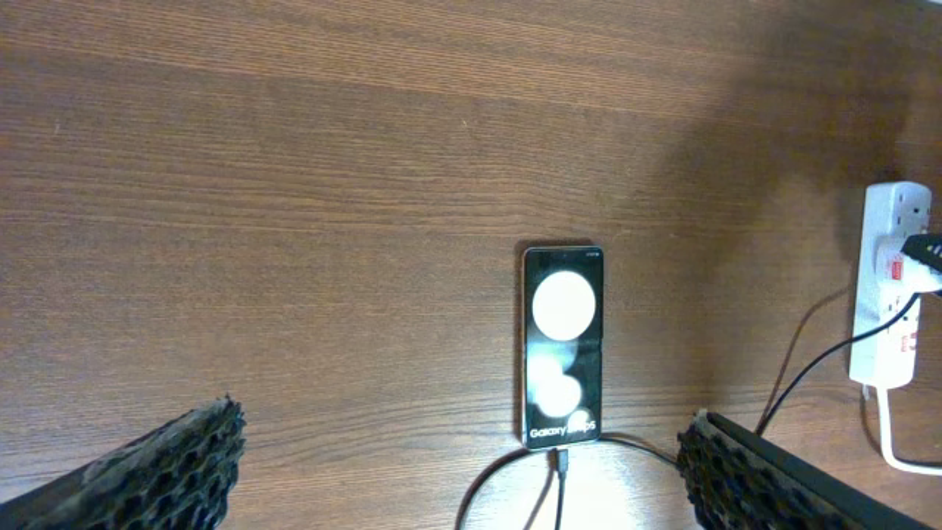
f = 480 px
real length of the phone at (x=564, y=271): 6.3 inches
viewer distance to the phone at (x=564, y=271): 15.1 inches
